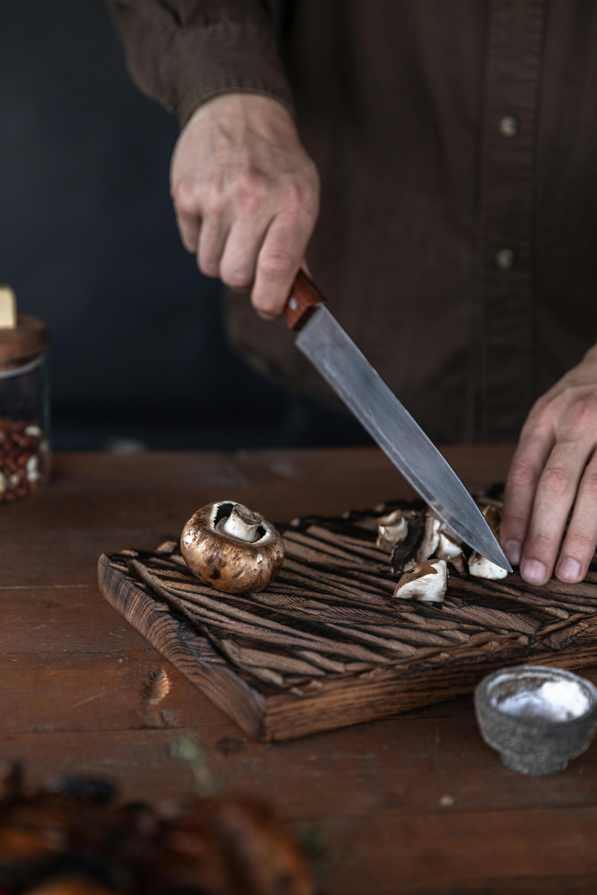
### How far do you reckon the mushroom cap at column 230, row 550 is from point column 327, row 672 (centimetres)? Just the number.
8.1

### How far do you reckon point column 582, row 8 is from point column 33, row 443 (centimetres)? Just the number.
47.9

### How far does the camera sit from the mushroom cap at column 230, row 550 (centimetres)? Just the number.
61.0

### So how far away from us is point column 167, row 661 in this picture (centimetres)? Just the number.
60.4

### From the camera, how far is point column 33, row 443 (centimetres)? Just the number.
78.4

